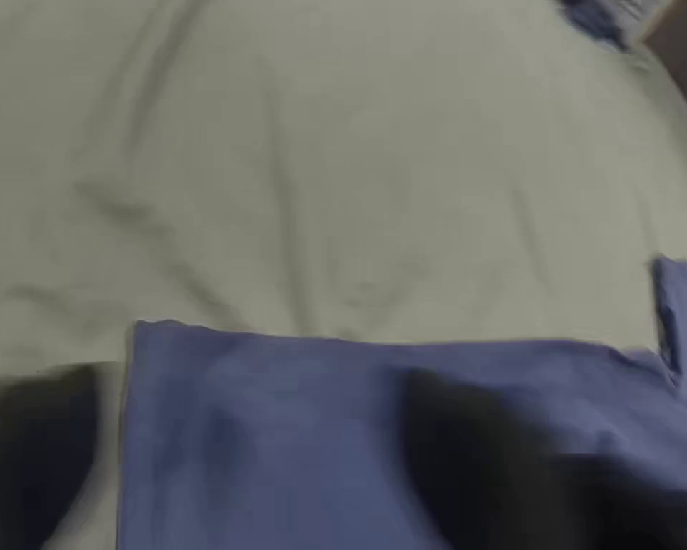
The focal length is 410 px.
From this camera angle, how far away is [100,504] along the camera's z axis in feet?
0.479

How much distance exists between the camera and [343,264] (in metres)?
0.236

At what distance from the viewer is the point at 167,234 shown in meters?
0.199

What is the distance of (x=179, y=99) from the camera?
228mm

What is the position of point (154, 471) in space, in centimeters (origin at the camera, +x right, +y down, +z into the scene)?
(-7.7, 9.1, 15.5)

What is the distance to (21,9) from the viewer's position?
0.654 feet

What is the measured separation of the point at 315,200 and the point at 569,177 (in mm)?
277

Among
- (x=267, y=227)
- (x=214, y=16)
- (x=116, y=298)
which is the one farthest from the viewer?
(x=214, y=16)

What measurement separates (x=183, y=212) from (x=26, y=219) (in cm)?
8.9

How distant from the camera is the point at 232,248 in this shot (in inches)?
8.34

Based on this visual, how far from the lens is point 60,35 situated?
207 mm

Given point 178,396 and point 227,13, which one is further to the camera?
point 227,13

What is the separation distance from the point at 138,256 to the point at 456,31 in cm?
40.2

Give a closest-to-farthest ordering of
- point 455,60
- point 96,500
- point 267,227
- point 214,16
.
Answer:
point 96,500 < point 267,227 < point 214,16 < point 455,60

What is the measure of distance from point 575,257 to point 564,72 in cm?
29.8

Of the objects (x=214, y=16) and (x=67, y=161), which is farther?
(x=214, y=16)

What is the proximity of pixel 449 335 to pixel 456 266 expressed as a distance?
0.047 metres

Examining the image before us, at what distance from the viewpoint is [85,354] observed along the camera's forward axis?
0.539 ft

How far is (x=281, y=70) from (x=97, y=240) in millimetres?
183

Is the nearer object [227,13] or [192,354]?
[192,354]

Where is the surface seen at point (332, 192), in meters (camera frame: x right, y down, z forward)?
(-0.006, -0.051, 0.249)

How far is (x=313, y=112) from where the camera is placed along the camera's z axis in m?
0.266

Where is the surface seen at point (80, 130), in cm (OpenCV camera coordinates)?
(-15.6, -8.3, 19.5)
